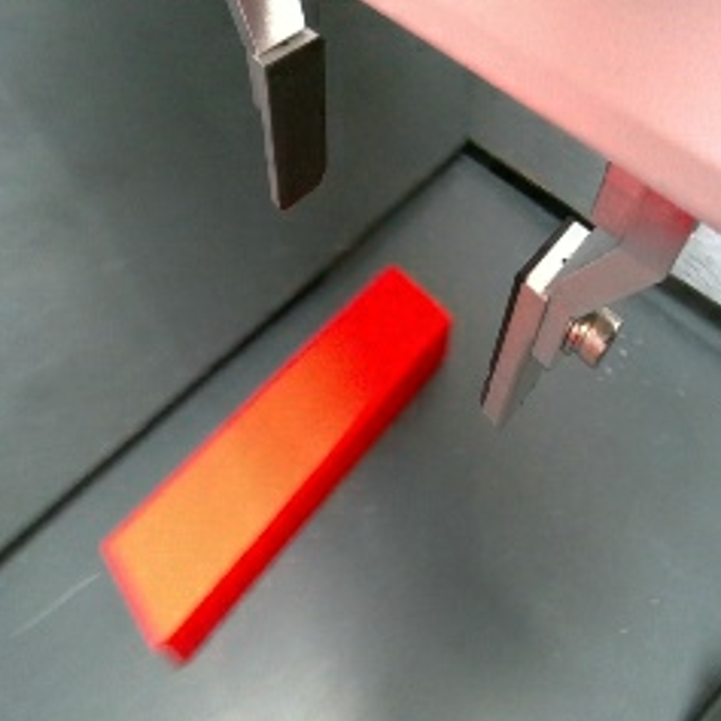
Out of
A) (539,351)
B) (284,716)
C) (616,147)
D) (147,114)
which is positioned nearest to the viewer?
(616,147)

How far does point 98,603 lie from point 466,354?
17.7cm

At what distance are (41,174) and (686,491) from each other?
0.28 meters

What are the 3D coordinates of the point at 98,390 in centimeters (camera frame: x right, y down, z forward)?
(-11.1, 1.0, 20.0)

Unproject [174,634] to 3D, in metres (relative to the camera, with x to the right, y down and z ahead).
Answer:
(-0.061, 0.068, 0.155)

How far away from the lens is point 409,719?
0.16 metres

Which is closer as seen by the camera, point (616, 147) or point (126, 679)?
point (616, 147)

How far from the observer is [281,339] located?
24.0cm

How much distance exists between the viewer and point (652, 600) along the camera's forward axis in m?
0.18

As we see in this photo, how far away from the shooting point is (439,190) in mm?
291

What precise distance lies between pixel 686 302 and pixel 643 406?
0.06 m

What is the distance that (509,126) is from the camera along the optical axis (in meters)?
0.29

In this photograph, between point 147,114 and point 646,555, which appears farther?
point 147,114

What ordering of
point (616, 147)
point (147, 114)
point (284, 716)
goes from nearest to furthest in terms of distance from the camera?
point (616, 147), point (284, 716), point (147, 114)

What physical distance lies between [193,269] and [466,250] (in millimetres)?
145

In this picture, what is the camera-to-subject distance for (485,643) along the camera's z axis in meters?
0.17

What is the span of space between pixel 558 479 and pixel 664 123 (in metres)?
0.17

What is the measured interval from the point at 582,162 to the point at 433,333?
0.13 meters

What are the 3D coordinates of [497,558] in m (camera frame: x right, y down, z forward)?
(0.054, 0.058, 0.186)

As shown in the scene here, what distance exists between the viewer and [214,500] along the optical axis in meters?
0.18

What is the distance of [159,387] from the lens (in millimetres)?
212

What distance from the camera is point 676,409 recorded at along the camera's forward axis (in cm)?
21.6

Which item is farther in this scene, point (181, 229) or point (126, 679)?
point (181, 229)
